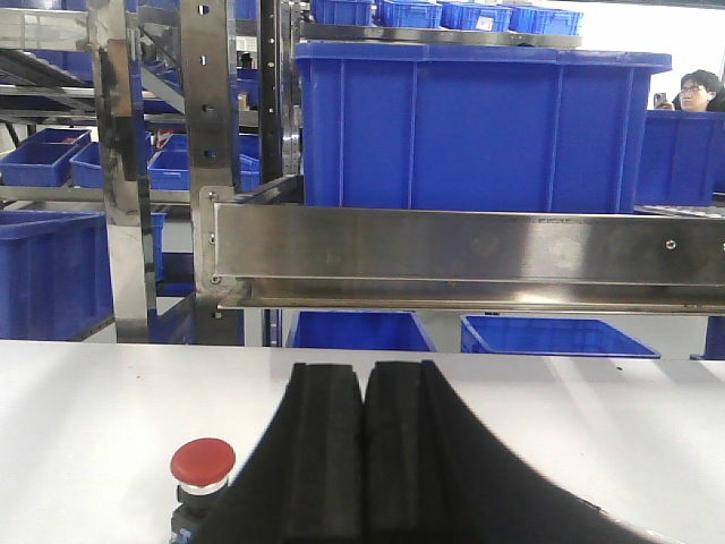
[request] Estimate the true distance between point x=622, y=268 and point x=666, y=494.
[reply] 0.221 m
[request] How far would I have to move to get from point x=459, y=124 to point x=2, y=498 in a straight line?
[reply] 0.466 m
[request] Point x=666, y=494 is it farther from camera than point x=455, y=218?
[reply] no
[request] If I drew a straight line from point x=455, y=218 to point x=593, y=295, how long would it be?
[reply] 0.173 m
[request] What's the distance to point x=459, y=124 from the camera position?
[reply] 0.528 m
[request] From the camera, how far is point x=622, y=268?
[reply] 0.560 m
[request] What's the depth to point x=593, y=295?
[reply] 0.579 m
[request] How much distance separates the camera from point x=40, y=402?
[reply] 0.493 m
